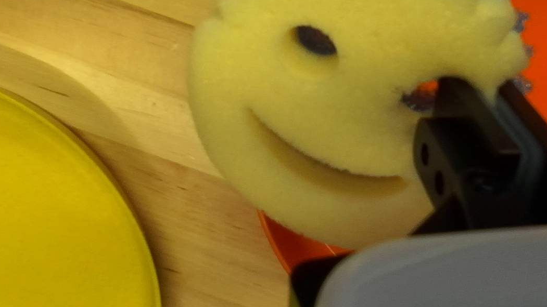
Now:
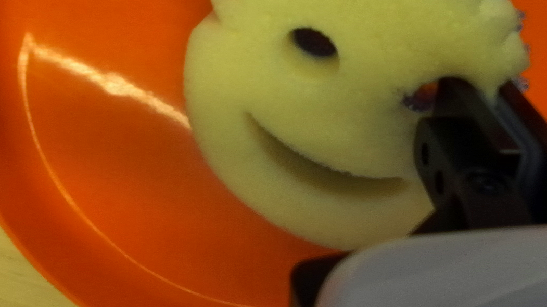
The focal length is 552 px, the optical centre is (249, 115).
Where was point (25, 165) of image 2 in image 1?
hidden
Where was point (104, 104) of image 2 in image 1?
hidden
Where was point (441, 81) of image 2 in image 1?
moved
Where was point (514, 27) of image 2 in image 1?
moved
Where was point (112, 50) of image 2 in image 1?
hidden
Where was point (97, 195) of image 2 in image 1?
hidden
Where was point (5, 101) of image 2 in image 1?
hidden
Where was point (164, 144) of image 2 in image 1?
hidden
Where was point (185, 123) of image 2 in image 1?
hidden
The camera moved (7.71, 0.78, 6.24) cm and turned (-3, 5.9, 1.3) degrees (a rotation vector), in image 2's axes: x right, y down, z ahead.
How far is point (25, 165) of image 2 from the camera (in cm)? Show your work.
Same point in image 1: hidden, so can't triangulate
Depth ≈ 21.5 cm
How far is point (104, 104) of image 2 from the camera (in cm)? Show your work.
Same point in image 1: hidden, so can't triangulate
Depth ≈ 21.2 cm
